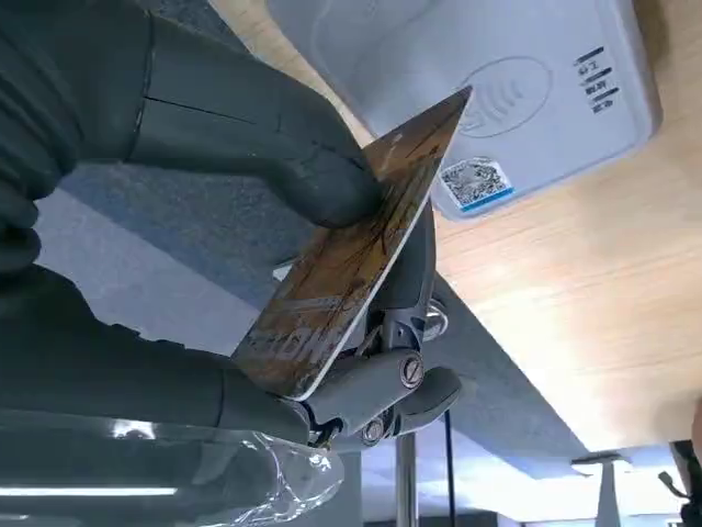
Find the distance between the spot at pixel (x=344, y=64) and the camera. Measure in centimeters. ~14.7cm
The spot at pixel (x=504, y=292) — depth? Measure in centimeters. ~28.8cm
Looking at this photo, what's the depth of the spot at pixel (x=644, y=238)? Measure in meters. ~0.243m
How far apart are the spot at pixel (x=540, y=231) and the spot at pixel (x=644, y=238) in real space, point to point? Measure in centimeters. ~5.6cm
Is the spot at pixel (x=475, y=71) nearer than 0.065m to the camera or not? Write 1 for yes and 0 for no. 0
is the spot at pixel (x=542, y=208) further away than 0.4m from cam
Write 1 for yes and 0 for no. 0
